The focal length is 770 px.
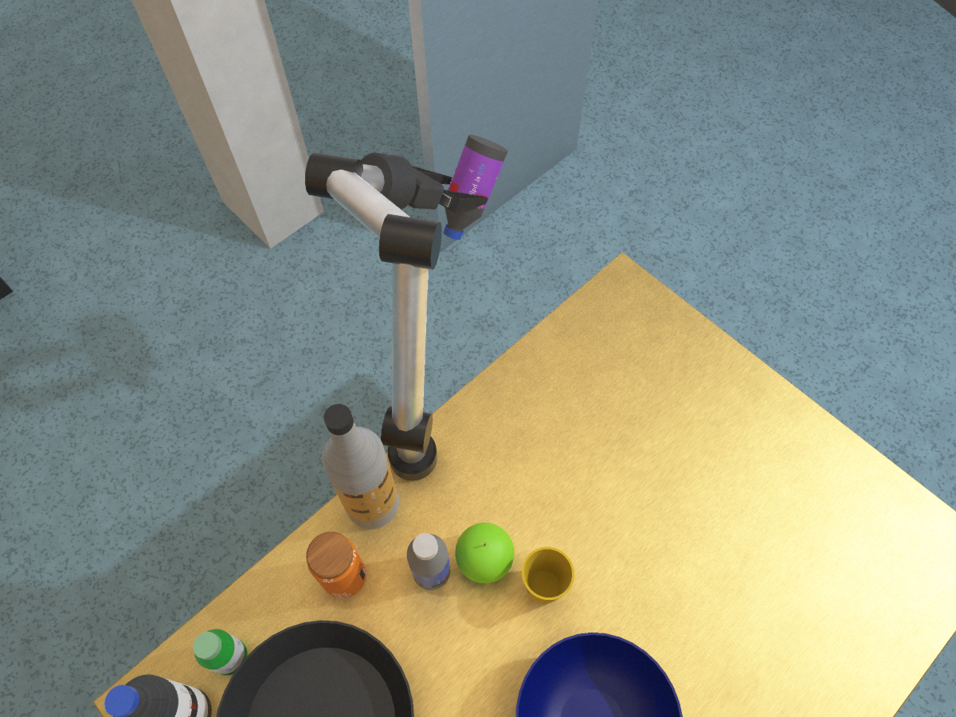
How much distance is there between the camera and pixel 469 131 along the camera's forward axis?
1771 mm

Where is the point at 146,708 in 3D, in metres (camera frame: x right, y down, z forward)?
(-0.351, 0.372, 0.822)

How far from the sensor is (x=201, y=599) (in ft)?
5.345

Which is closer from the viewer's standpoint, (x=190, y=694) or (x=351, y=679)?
(x=190, y=694)

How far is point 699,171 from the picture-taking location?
7.156 ft

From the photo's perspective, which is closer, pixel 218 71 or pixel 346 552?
pixel 346 552

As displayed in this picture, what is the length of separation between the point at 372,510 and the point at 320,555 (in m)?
0.097

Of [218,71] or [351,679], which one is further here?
[218,71]

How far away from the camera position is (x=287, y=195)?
1969mm

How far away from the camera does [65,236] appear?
208.7 cm

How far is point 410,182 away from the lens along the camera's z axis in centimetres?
103.2

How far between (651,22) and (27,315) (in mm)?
2020

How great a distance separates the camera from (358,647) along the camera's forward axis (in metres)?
0.995

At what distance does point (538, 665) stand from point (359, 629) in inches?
9.01

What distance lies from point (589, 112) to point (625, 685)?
68.79 inches

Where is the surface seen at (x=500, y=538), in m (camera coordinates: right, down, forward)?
(0.030, 0.235, 1.012)

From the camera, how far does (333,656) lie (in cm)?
100.3

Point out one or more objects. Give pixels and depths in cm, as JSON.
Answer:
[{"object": "cup", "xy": [547, 574], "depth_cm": 105.1}, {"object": "bottle", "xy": [429, 561], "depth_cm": 95.2}]
